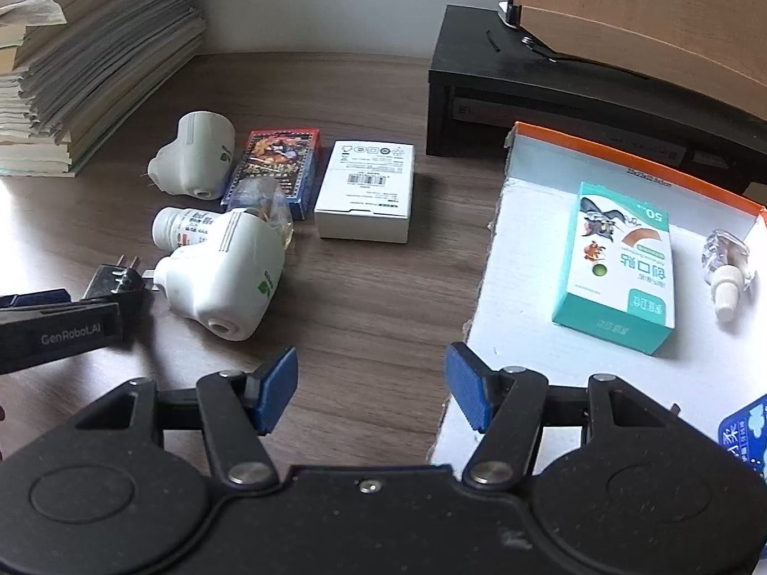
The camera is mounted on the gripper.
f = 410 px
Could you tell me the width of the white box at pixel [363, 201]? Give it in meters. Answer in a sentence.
Side to side, the width of the white box at pixel [363, 201] is about 0.059 meters.

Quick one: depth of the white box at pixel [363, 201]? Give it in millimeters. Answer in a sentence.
The camera sees the white box at pixel [363, 201] at a depth of 256 millimeters.

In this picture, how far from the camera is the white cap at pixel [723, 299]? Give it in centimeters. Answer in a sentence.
The white cap at pixel [723, 299] appears at a camera distance of 19.5 centimeters.

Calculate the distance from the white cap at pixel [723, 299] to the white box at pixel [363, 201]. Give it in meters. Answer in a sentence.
Between the white cap at pixel [723, 299] and the white box at pixel [363, 201], the distance is 0.251 meters.

